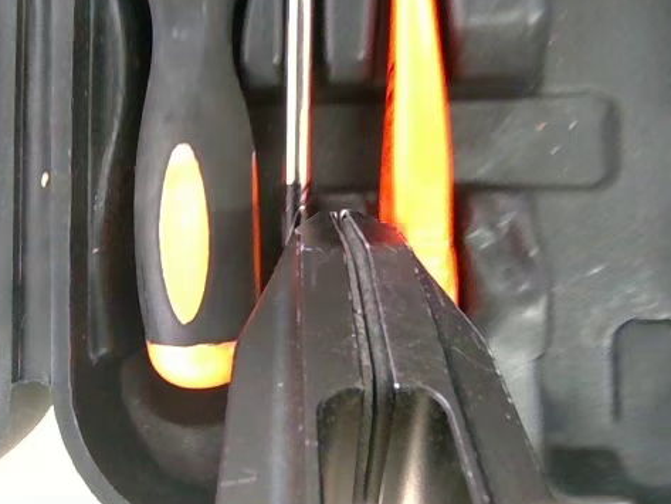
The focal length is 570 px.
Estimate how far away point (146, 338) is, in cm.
10.6
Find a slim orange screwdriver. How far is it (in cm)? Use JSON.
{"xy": [416, 165], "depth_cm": 9.6}
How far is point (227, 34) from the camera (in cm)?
10.7
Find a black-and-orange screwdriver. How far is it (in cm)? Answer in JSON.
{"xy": [196, 175], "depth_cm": 10.0}
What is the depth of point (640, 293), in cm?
11.0
